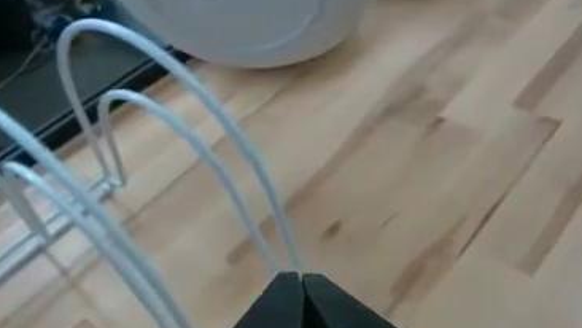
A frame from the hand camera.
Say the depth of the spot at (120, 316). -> approx. 34.2 cm
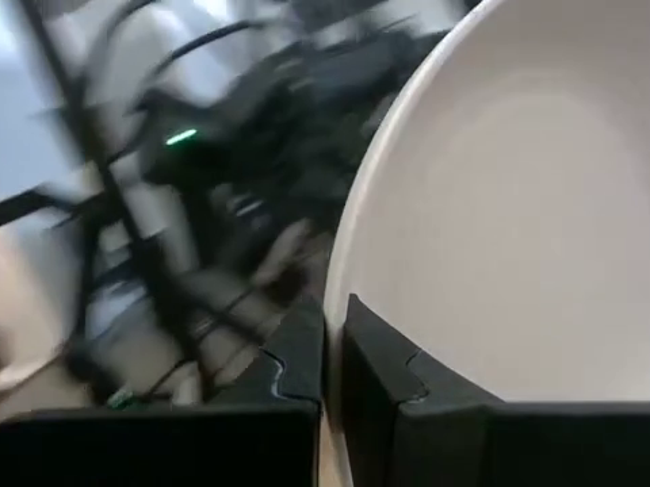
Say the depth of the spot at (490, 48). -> approx. 12.2 cm
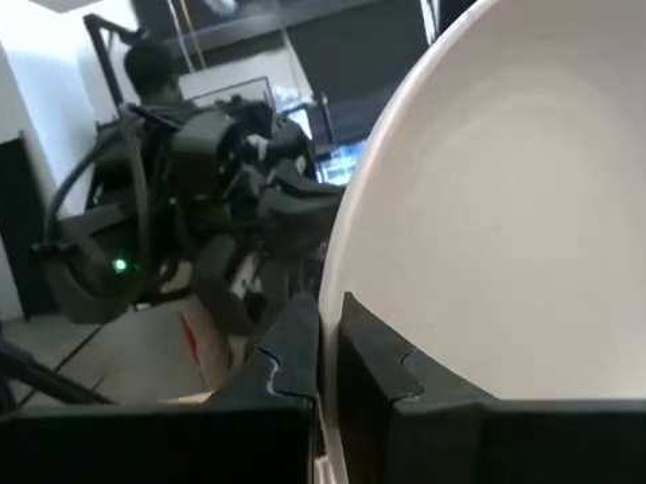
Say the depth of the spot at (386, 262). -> approx. 12.1 cm
